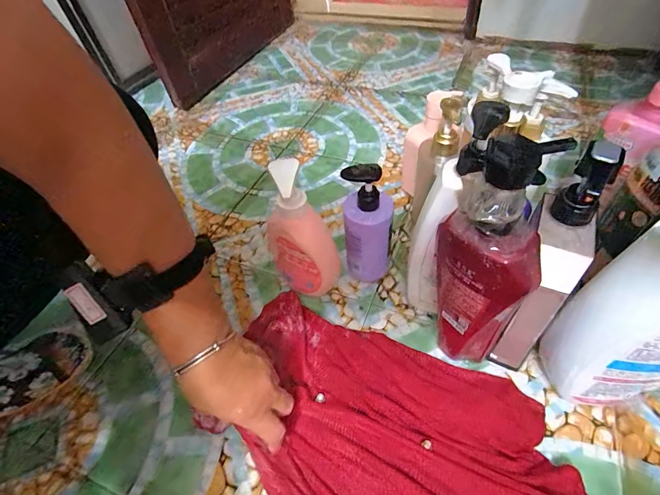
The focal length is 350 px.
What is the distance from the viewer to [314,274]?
44.3 cm

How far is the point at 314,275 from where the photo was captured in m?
0.448

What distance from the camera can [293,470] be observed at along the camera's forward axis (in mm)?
366

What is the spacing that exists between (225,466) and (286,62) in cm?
108.2

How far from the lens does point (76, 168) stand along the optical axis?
0.269 metres

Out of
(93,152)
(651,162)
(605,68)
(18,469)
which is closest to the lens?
(93,152)

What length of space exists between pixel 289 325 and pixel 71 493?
274 mm

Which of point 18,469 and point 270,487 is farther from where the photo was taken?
point 18,469

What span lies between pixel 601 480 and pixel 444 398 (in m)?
0.159

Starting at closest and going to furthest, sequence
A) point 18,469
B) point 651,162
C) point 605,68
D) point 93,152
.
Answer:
1. point 93,152
2. point 651,162
3. point 18,469
4. point 605,68

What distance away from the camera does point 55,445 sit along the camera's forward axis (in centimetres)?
42.3

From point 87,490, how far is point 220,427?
148 millimetres

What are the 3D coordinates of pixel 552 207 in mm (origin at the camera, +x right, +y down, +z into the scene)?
(202, -37, 303)

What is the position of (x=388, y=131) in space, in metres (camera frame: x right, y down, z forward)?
(0.134, -0.261, 0.773)

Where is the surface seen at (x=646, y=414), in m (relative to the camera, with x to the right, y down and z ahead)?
(0.340, 0.179, 0.356)

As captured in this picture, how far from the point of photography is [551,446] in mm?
351

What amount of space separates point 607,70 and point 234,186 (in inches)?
43.80

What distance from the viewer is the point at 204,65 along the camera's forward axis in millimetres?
989

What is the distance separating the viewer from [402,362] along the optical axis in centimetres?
41.9

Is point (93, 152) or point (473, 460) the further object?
point (473, 460)

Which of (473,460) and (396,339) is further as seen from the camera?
(396,339)

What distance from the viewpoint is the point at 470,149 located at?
27.5 cm

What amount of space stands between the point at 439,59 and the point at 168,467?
46.71 inches
